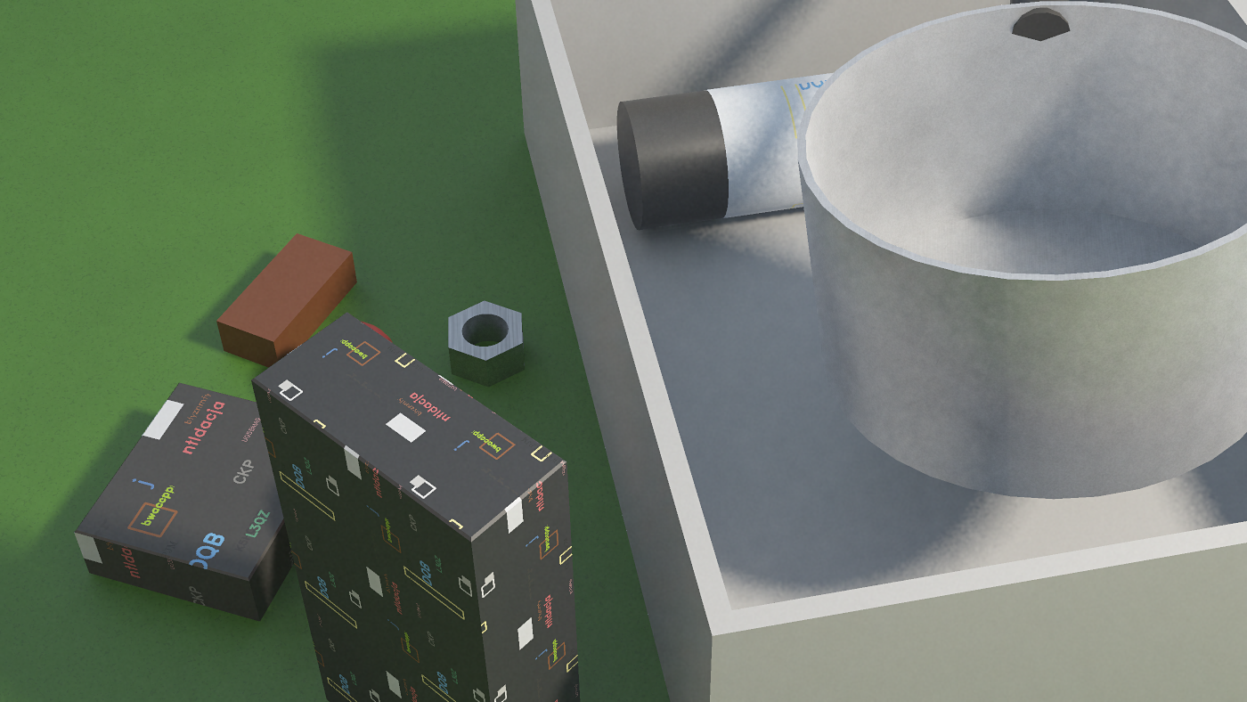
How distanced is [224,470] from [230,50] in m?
0.323

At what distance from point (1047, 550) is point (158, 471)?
13.93 inches

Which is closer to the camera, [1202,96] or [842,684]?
[842,684]

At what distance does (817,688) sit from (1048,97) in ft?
0.844

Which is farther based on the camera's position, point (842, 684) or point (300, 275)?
point (300, 275)

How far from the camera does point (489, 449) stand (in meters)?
0.522

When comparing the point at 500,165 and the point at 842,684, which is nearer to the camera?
the point at 842,684

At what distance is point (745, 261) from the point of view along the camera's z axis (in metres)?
0.829

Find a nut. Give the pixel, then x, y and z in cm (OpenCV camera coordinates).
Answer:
(481,330), at (-6.3, -0.9, 79.4)

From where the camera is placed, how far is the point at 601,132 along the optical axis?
897 millimetres

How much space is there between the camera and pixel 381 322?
0.808m

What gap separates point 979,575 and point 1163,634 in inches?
3.20

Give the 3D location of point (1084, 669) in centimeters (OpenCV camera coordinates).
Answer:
(15.4, 10.6, 59.8)

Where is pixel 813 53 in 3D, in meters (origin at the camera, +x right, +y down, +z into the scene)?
(0.095, -0.148, 0.893)

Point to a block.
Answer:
(287, 300)

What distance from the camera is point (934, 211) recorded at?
71.7 centimetres

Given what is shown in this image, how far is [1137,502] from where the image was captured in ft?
2.380

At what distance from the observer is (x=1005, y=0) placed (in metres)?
0.893

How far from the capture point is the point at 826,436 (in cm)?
75.3
